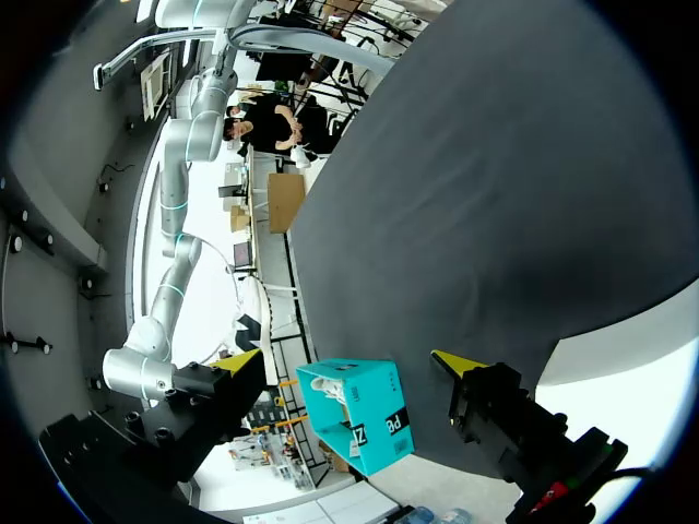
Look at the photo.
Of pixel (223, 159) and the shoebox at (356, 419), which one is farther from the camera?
pixel (223, 159)

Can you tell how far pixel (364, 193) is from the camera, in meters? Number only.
0.592

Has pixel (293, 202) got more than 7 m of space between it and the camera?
No

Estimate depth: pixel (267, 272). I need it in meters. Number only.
3.416

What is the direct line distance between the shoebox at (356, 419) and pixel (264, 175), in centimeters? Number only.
425.0

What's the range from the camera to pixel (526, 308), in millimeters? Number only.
259

